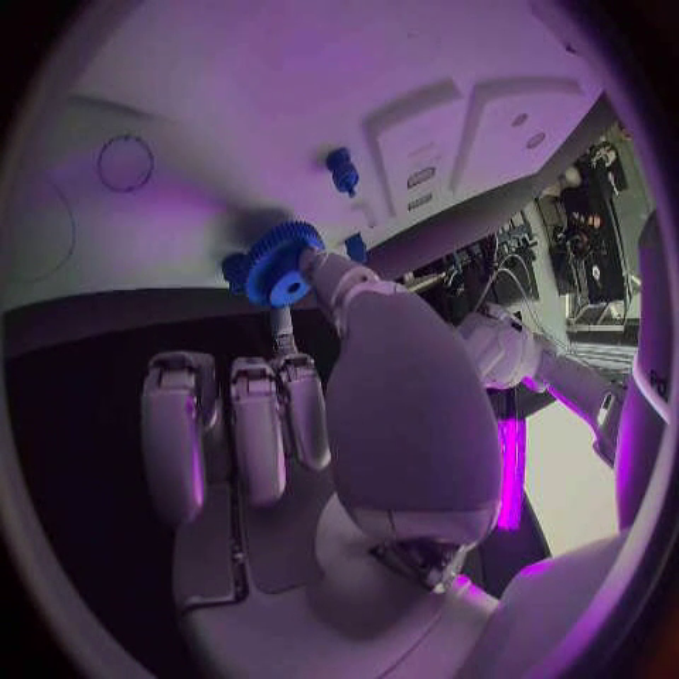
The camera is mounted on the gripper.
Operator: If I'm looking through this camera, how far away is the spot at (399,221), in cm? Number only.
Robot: 19.5
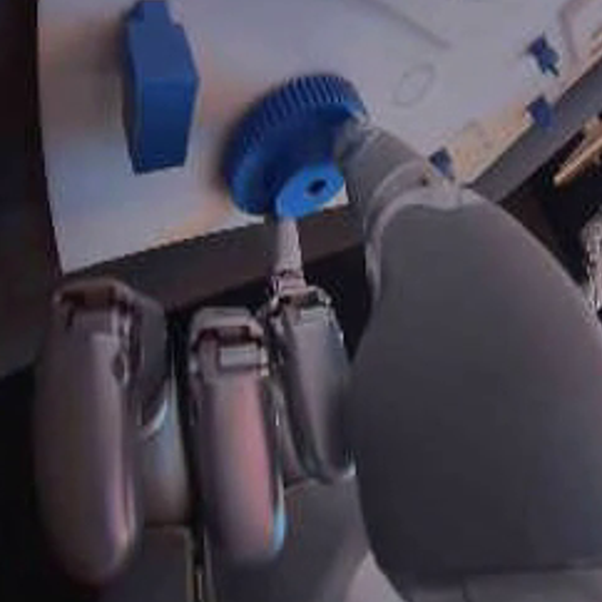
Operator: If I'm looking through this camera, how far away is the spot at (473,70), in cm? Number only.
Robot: 14.8
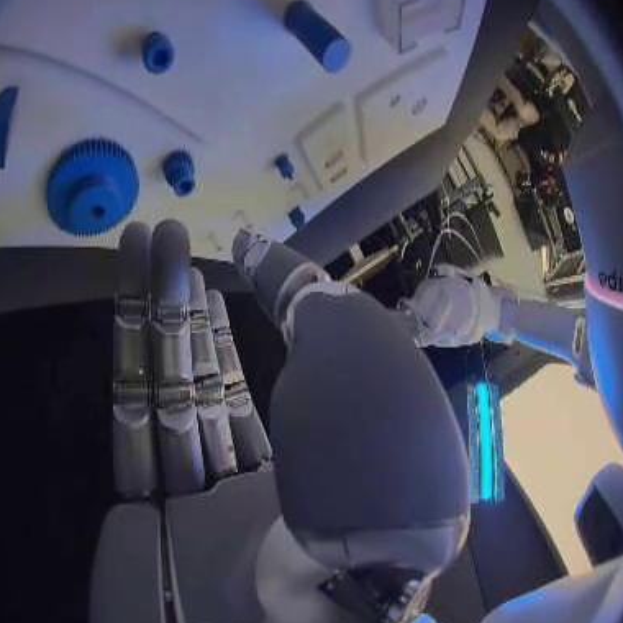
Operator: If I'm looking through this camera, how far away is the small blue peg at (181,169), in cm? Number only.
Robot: 12.2
